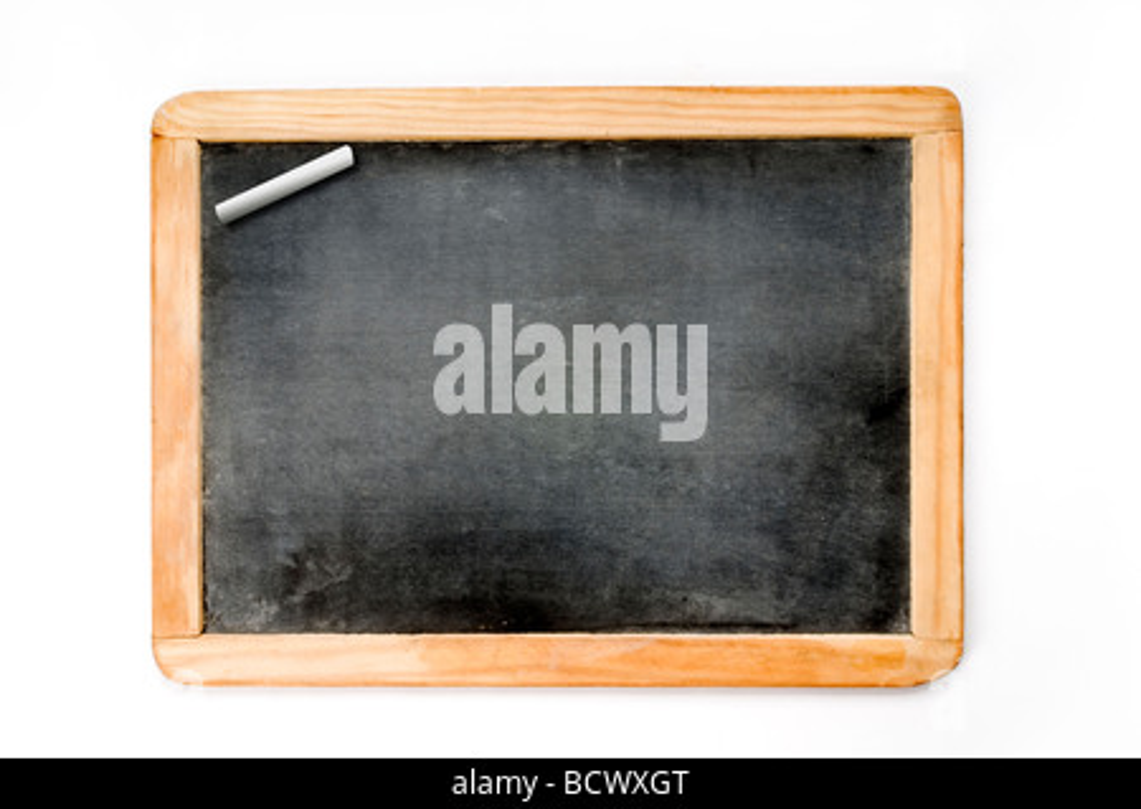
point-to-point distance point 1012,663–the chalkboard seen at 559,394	277 mm
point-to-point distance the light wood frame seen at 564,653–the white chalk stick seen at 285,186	278 mm
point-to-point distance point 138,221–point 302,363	118 mm
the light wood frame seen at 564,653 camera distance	516 mm
